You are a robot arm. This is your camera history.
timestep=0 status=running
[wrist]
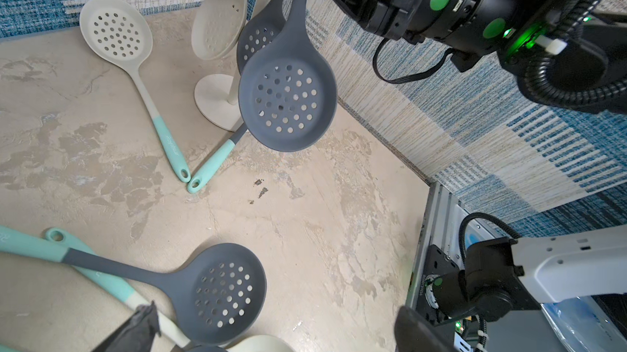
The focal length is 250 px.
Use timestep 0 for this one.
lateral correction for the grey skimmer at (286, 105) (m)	right: 0.011
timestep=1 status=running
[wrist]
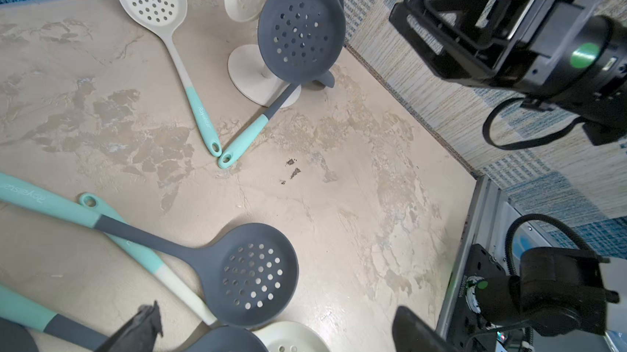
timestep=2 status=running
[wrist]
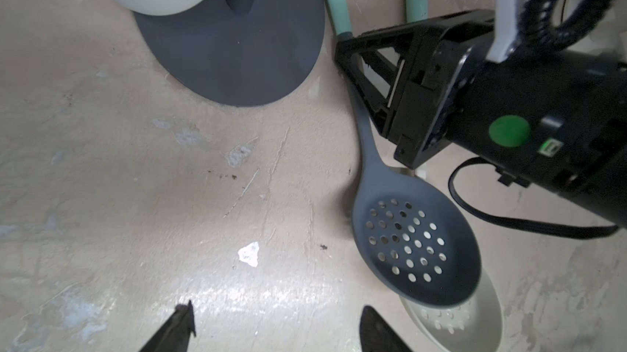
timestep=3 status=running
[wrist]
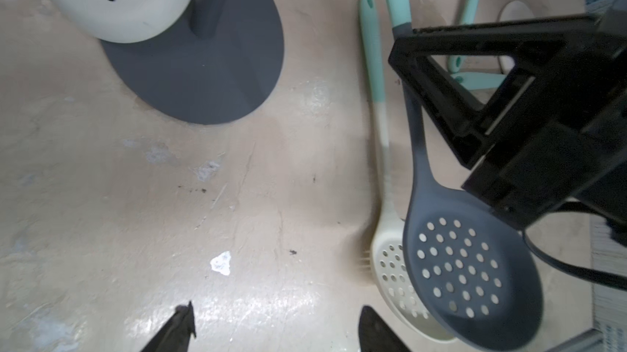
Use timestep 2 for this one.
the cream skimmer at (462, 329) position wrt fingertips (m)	right: 0.154, down: 0.110, forward: 0.066
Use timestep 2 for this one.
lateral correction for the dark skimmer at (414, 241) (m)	right: 0.113
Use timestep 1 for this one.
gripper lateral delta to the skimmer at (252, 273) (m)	left: 0.028
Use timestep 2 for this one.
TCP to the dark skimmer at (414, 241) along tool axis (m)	0.095
